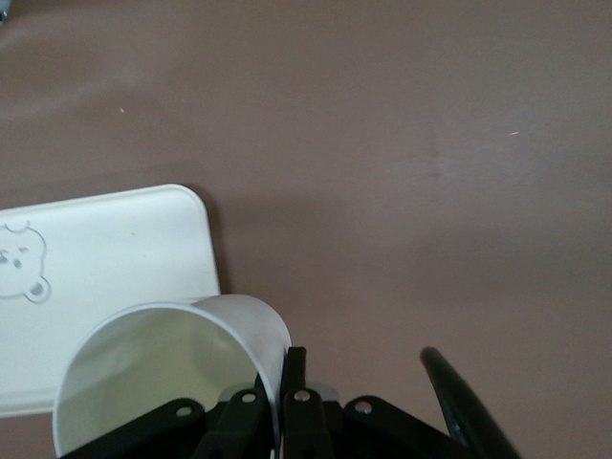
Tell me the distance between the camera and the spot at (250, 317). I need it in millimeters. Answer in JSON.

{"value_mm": 148}

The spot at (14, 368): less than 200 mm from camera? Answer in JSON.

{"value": false}

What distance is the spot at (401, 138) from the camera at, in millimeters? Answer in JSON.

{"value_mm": 352}

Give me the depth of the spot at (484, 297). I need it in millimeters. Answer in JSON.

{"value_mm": 360}

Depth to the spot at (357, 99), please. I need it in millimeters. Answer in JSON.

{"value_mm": 351}

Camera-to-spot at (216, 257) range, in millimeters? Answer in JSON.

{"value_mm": 377}

